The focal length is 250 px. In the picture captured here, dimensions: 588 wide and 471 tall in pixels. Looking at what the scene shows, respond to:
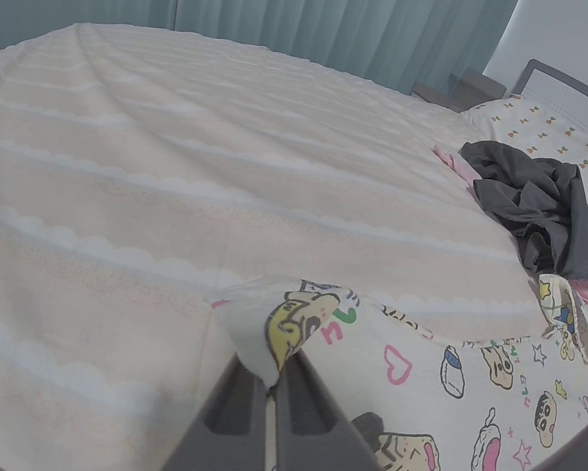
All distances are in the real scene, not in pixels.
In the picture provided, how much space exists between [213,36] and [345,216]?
3.881 ft

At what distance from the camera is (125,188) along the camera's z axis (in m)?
0.174

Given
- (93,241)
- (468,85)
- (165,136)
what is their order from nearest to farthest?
(93,241), (165,136), (468,85)

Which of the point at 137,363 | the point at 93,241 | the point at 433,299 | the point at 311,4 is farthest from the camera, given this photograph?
the point at 311,4

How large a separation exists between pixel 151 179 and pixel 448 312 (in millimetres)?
274

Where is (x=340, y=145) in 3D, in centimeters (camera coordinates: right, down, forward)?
(6.9, -12.7, 34.7)

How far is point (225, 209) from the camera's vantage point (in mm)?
196

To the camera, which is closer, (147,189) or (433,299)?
(147,189)

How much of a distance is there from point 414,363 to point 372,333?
1.38 inches

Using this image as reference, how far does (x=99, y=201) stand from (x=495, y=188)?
1.713 feet

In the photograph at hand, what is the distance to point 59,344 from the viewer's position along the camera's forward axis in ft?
0.313

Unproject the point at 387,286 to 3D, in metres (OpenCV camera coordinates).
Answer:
(0.074, 0.041, 0.198)

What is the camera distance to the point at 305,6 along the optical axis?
85.6 centimetres

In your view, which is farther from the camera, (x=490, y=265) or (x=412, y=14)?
(x=412, y=14)

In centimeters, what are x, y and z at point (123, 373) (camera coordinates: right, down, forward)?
(-8.2, 7.2, 10.3)

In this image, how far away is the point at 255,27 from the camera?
0.907 m

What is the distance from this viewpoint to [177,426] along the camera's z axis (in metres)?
0.098

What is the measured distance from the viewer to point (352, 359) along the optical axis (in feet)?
0.391

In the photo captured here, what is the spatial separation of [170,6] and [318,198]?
121.9cm

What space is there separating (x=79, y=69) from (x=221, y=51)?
16.16 inches

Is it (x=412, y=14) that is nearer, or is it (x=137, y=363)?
(x=137, y=363)

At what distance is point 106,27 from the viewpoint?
0.568 meters

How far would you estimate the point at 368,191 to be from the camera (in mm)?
284
